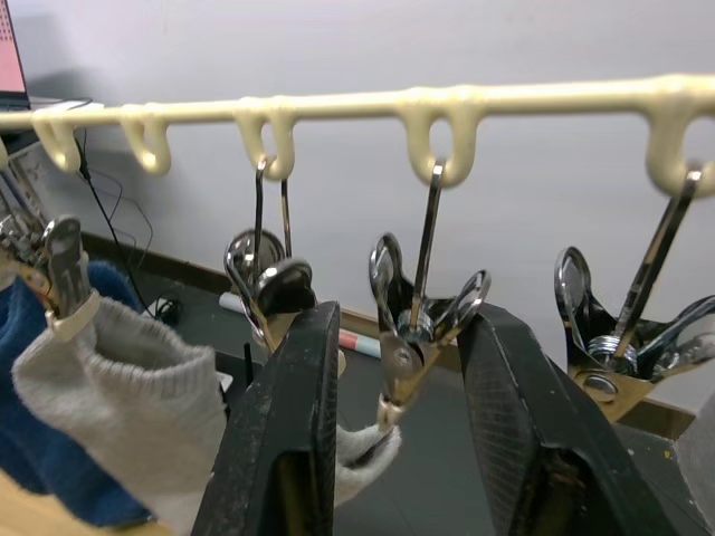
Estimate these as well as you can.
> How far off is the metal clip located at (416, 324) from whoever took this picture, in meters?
0.10 meters
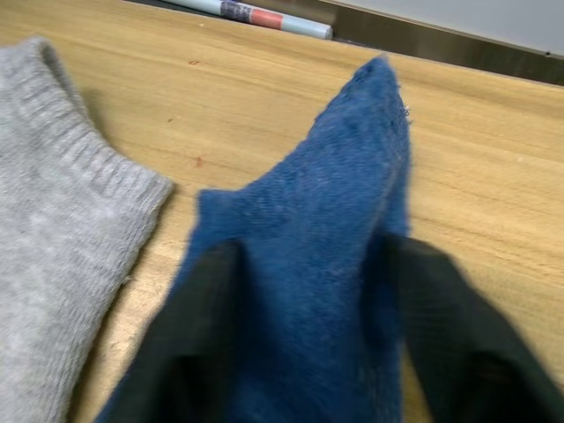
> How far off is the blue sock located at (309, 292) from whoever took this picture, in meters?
0.08 meters
